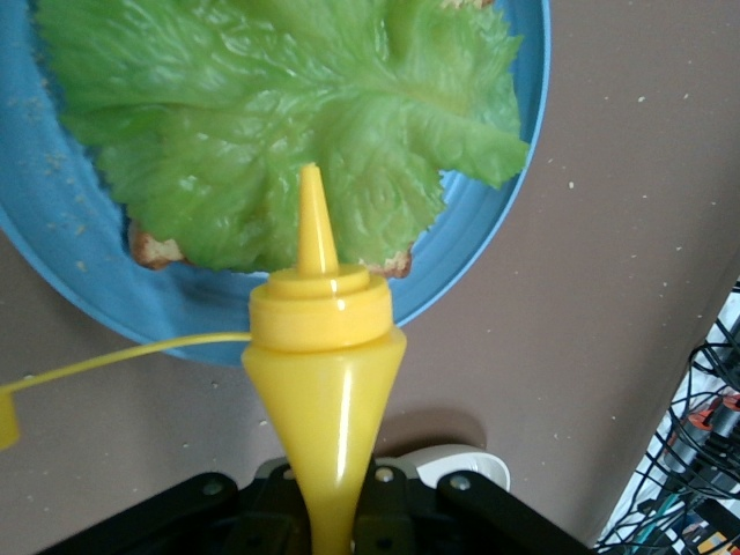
> How far does the camera sit from the blue plate @ (68, 278)?
About 14.5 centimetres.
> What's the z-distance of the point at (325, 339) from the camera?
The camera is 10.5 centimetres from the point at (325, 339).
> how far apart the blue plate @ (68, 278) and the point at (325, 339)
It's about 9.8 centimetres.
> please estimate depth for the point at (150, 120)
It's roughly 12.8 centimetres from the lens.
> depth from camera for the point at (371, 325)
It's about 11.1 centimetres away.
